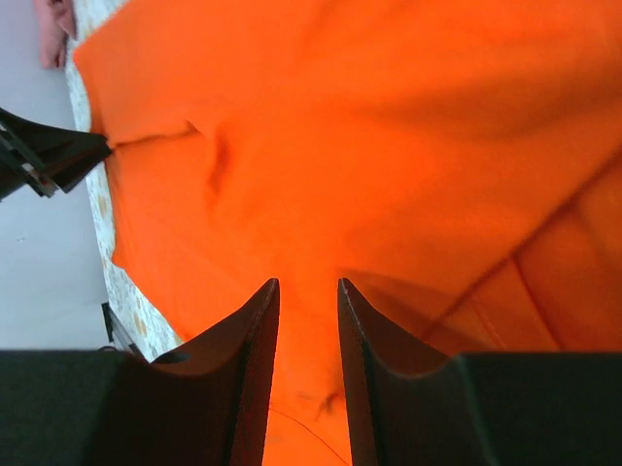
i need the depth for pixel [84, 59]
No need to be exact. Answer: 47 cm.
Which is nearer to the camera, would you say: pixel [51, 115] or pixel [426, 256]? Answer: Pixel [426, 256].
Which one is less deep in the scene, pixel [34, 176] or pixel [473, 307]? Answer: Pixel [473, 307].
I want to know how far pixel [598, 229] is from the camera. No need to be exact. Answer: 9 cm.
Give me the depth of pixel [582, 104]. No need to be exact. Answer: 9 cm.
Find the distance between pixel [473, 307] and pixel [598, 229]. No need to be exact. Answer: 4 cm.
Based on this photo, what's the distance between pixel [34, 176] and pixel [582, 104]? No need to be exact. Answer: 50 cm.
